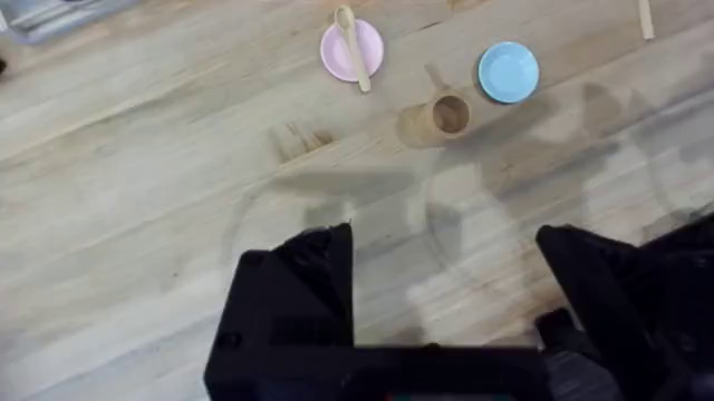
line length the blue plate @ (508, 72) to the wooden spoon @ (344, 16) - 22.3 cm
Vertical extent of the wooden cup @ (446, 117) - 5.7 cm
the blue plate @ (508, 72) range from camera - 52.8 cm
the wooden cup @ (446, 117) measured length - 9.6 cm
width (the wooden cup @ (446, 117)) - 4.7 cm
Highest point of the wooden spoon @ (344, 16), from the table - 1.7 cm
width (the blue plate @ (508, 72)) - 7.9 cm
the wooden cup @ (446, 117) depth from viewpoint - 50.8 cm
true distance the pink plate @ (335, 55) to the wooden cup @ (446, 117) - 16.1 cm
